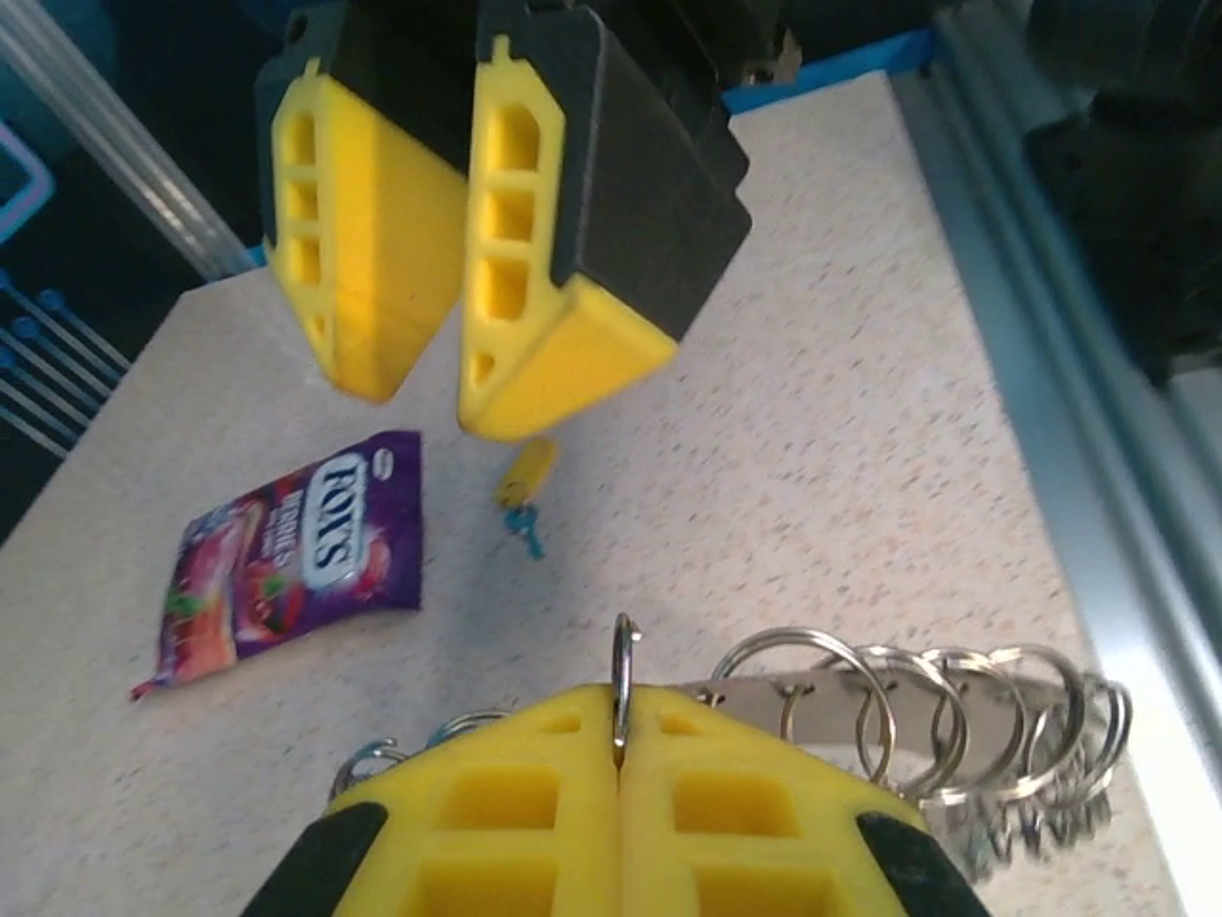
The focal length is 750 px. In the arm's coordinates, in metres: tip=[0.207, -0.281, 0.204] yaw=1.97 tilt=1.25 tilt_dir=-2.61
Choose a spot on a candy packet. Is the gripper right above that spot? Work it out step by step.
Candy packet: at (319, 545)
Going straight down, the gripper lands: below the picture
Offset right in the picture: about -0.231 m
Offset up in the picture: about 0.193 m
Picture right, in the arm's axes = (cos(yaw), sin(yaw)) = (cos(1.97), sin(1.97)) = (-0.389, 0.921)
Picture up, in the arm's axes = (-sin(yaw), cos(yaw)) = (-0.921, -0.389)
Move = offset right * picture right + offset up * picture up = -0.231 * (-0.389, 0.921) + 0.193 * (-0.921, -0.389) = (-0.088, -0.288) m
New position = tip + move = (0.207, -0.281) + (-0.088, -0.288) = (0.119, -0.569) m
Distance to move = sqrt((-0.088)^2 + (-0.288)^2) = 0.301 m
Lined up (within 0.02 m)? 0.301 >= 0.02, so no
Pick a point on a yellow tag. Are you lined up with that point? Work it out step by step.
Yellow tag: at (527, 472)
Going straight down, the gripper lands: below the picture
Offset right in the picture: about -0.125 m
Offset up in the picture: about 0.234 m
Picture right, in the arm's axes = (cos(yaw), sin(yaw)) = (cos(1.97), sin(1.97)) = (-0.389, 0.921)
Picture up, in the arm's axes = (-sin(yaw), cos(yaw)) = (-0.921, -0.389)
Move = offset right * picture right + offset up * picture up = -0.125 * (-0.389, 0.921) + 0.234 * (-0.921, -0.389) = (-0.167, -0.206) m
New position = tip + move = (0.207, -0.281) + (-0.167, -0.206) = (0.040, -0.487) m
Distance to move = sqrt((-0.167)^2 + (-0.206)^2) = 0.265 m
Lined up (within 0.02 m)? 0.265 >= 0.02, so no
